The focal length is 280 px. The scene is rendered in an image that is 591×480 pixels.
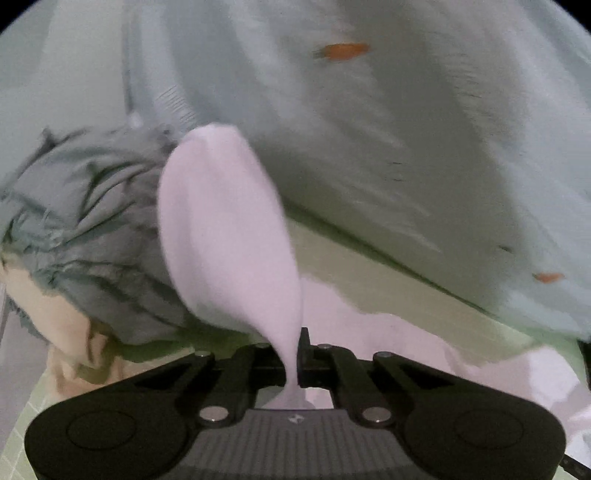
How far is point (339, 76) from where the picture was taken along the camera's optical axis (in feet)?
0.983

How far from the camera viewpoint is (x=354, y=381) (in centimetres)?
7.7

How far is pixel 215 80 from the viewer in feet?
1.211

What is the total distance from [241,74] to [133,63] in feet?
0.998

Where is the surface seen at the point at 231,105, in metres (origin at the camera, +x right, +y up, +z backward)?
(-0.108, 0.266, -0.394)

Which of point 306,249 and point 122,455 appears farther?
point 306,249

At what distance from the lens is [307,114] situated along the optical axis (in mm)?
356

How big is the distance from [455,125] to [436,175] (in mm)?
81

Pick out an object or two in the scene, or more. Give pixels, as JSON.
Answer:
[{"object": "white garment", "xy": [229, 236]}]

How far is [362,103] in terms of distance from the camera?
31.4 centimetres

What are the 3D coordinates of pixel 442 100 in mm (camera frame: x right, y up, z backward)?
(180, 205, -262)

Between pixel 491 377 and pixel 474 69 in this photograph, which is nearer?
pixel 474 69

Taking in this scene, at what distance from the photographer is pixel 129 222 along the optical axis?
0.228 m

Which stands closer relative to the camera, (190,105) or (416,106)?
(416,106)

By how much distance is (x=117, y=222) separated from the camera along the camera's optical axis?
0.221 metres

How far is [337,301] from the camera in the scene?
0.387 metres

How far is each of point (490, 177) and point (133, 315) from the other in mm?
465

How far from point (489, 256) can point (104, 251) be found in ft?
1.729
